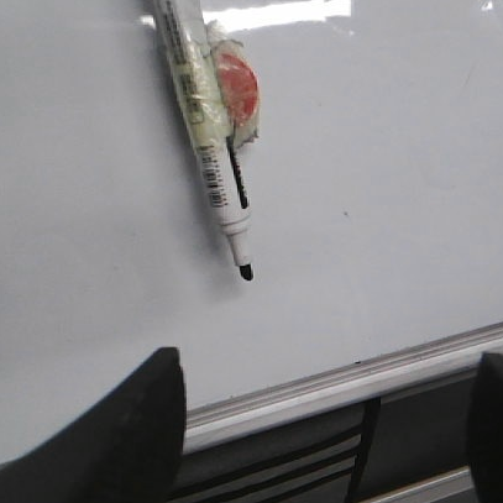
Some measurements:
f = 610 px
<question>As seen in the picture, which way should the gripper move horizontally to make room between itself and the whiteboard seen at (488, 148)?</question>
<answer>left</answer>
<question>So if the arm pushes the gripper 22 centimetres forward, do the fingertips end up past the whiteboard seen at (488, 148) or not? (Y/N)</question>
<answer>Y</answer>
